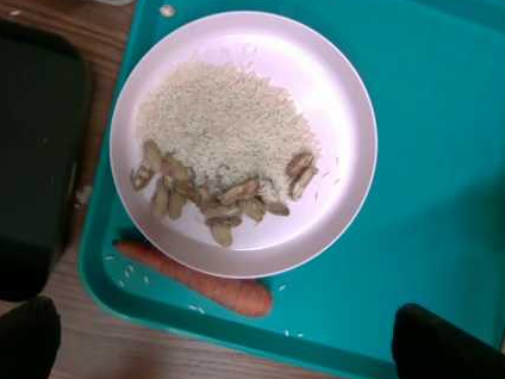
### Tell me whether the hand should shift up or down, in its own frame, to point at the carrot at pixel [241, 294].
down

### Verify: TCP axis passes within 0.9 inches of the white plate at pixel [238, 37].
no

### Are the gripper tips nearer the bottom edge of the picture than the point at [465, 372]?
no

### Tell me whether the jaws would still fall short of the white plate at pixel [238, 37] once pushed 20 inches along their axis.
no

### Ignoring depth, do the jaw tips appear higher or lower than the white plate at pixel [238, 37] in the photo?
lower

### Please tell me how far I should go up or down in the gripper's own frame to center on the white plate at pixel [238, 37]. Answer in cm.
up: 4.5

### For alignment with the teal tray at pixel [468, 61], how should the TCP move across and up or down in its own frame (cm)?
right: 17.5, up: 2.9

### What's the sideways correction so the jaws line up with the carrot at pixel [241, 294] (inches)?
right: 0.4

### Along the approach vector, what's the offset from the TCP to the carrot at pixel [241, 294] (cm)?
15.4

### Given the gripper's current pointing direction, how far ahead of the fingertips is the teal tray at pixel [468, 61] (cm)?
21.8

